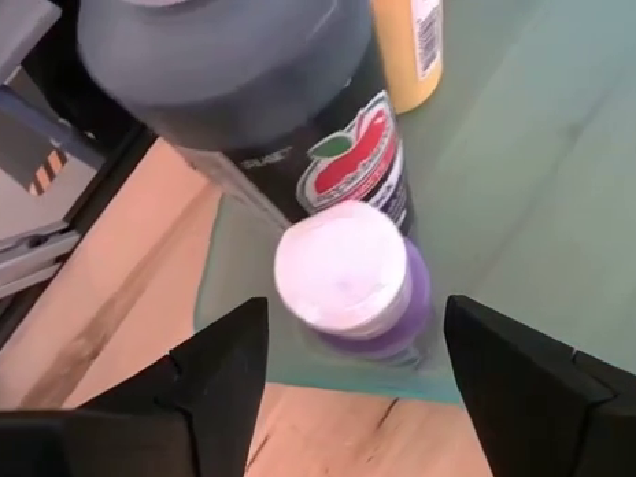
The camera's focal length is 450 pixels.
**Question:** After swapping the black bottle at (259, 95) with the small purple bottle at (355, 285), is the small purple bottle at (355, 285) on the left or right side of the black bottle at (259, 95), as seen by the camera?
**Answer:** Left

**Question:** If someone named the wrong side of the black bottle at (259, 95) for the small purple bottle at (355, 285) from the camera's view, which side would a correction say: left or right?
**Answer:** Right

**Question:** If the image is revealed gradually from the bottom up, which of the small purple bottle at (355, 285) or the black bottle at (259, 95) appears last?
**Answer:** The black bottle

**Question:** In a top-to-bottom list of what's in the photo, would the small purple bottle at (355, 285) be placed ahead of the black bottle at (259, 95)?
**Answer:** No

